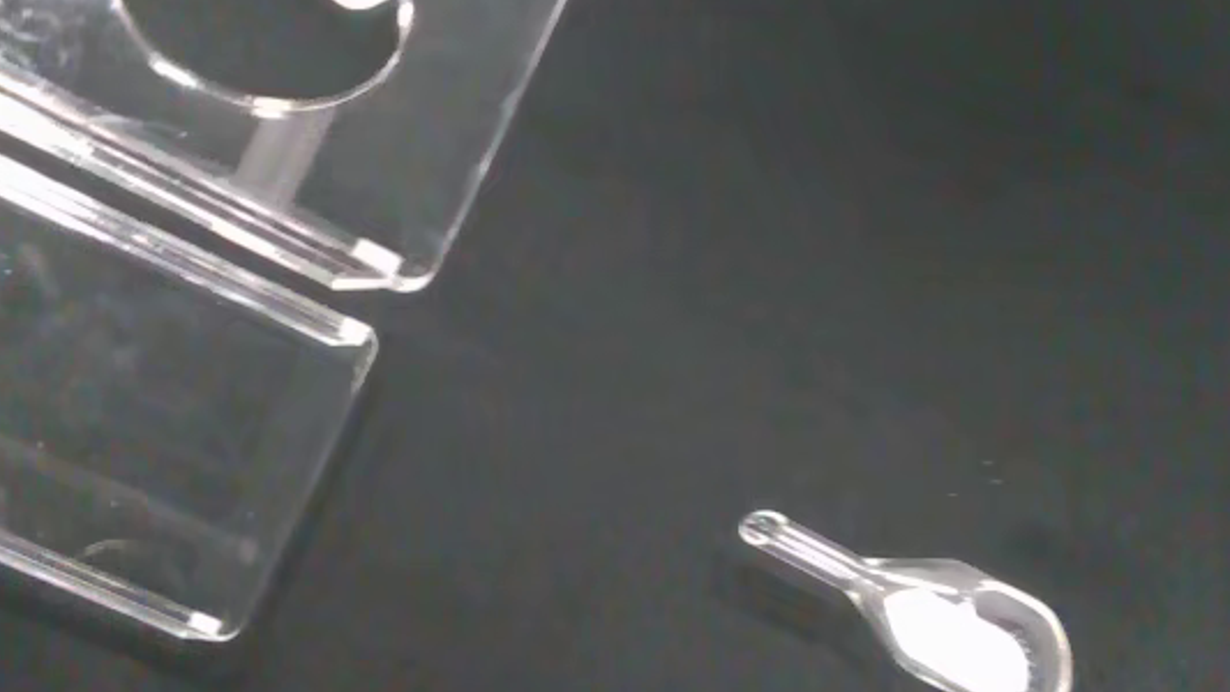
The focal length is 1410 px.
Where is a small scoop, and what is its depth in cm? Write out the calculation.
Location: (968, 633)
Edges: (746, 518), (1070, 686)
Apparent span = √((1070 − 746)² + (686 − 518)²) = 365 px
True span ≈ 10.7 cm
Depth = focal length × true span / apparent span = 1410 × 10.7 / 365 = 41.3 cm
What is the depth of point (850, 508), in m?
0.428
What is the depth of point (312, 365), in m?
0.386
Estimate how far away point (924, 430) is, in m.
0.451
